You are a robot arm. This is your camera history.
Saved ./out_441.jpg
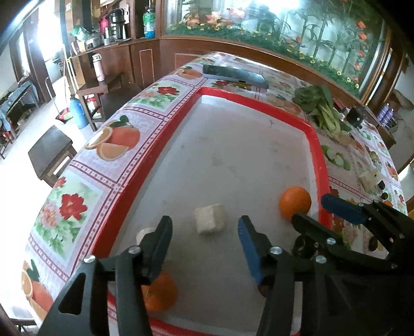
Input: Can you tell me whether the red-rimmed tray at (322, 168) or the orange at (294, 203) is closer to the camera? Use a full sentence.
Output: Between the orange at (294, 203) and the red-rimmed tray at (322, 168), the nearer to the camera turns out to be the orange.
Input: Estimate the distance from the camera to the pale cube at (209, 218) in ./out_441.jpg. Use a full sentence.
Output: Along the camera's viewing axis, the pale cube at (209, 218) in ./out_441.jpg is 12.8 cm out.
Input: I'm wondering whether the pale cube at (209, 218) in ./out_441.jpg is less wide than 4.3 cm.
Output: yes
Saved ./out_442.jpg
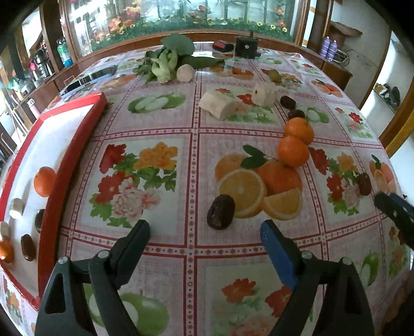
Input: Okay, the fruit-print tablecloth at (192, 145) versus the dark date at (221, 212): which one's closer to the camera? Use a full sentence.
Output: Depth-wise, of the fruit-print tablecloth at (192, 145) and the dark date at (221, 212), the nearer is the dark date.
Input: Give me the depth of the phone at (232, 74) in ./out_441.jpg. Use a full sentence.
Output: The estimated depth of the phone at (232, 74) in ./out_441.jpg from the camera is 32.3 cm.
